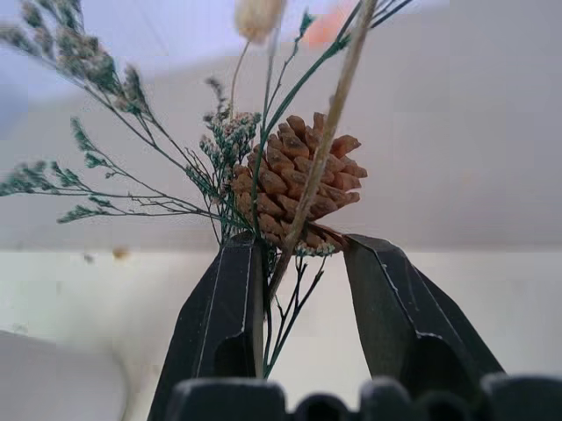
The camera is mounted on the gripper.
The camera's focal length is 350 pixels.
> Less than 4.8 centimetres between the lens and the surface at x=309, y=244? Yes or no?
No.
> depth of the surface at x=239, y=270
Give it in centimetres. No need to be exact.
7
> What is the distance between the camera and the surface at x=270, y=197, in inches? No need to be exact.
4
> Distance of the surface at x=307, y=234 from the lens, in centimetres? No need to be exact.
10
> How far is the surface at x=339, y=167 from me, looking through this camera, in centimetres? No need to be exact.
10
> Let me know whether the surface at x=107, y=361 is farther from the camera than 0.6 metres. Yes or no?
No.
